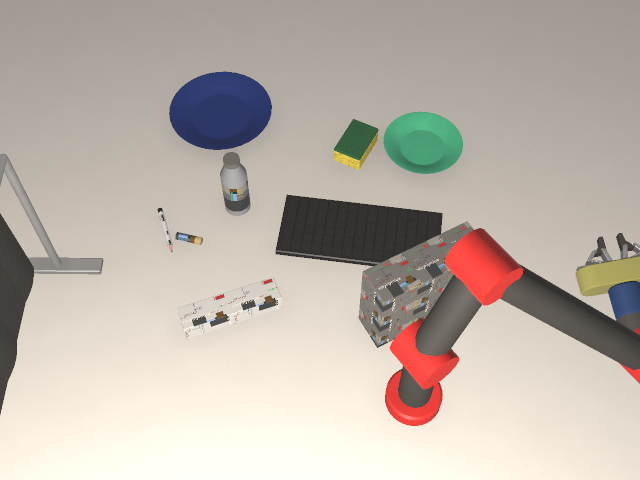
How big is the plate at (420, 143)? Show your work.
True span: about 15.8 cm
Edges: (383, 143), (462, 143)
Span in the image = 462 - 383 = 79 px
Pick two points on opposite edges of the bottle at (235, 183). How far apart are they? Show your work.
True span: about 4.5 cm
Edges: (222, 185), (247, 182)
Span in the image = sqrt((247 - 222)^2 + (185 - 182)^2) = 25 px
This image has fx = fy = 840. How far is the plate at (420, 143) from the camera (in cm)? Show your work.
Distance from the camera = focal length * true span / span in the image = 840 * 15.8 / 79 = 168.0 cm
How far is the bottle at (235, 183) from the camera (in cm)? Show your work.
Distance from the camera = focal length * true span / span in the image = 840 * 4.5 / 25 = 151.2 cm
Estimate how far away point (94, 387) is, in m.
1.424
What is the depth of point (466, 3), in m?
1.923
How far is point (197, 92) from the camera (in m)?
1.763
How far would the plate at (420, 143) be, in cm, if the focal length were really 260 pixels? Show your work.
Distance from the camera = focal length * true span / span in the image = 260 * 15.8 / 79 = 52.0 cm
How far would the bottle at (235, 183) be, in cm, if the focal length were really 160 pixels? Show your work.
Distance from the camera = focal length * true span / span in the image = 160 * 4.5 / 25 = 28.8 cm
